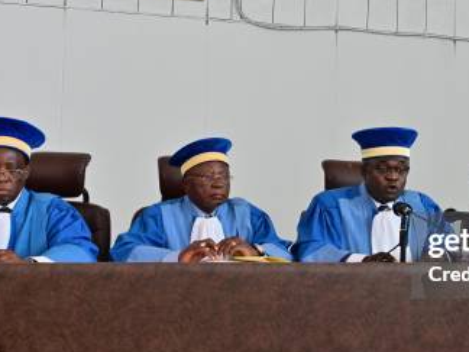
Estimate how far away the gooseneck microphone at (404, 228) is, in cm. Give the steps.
Edges: (400, 201), (407, 261)
Real size across the view ≈ 13.9 cm
Size in the image = √((407 − 400)² + (261 − 201)²) = 60 px
Focal length ≈ 870 px
Distance = focal length × real size / size in the image = 870 × 13.9 / 60 = 201.6 cm
